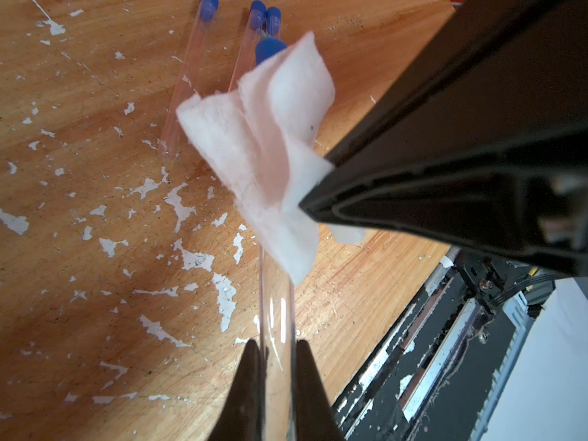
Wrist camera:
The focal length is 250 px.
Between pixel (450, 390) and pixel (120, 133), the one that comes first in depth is pixel (120, 133).
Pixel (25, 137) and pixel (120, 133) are fifty-five millimetres apart.
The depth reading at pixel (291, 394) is eighty-three millimetres.
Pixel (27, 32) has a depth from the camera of one hundred sixty-five millimetres.
